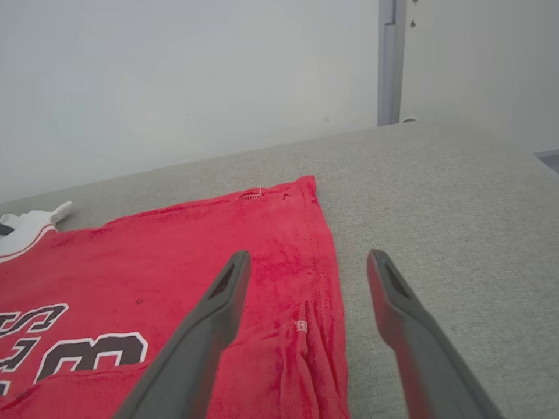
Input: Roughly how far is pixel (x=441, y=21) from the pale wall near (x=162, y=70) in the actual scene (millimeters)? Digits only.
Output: 497
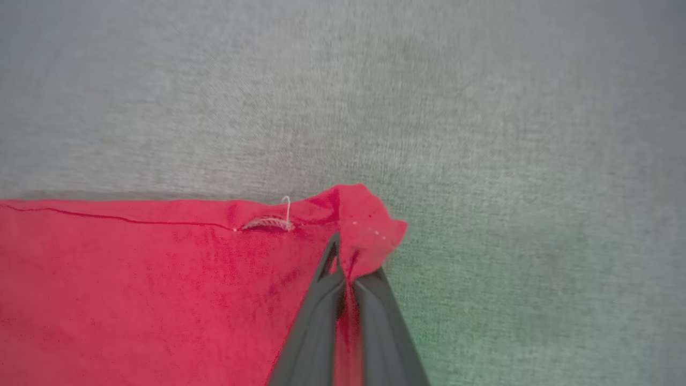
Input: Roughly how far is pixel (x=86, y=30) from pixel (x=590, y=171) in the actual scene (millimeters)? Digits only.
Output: 314
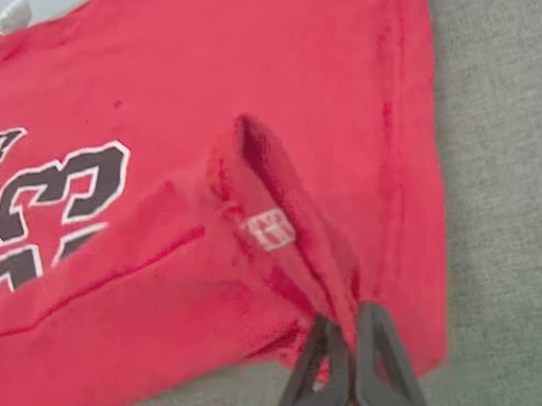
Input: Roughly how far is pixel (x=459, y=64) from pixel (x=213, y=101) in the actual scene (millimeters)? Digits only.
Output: 101
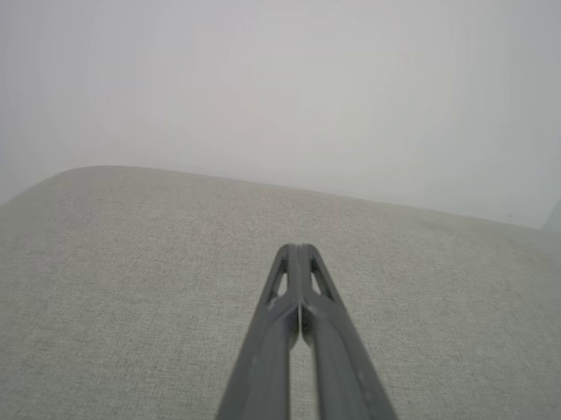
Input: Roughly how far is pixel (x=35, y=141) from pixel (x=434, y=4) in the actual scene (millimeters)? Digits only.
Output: 843
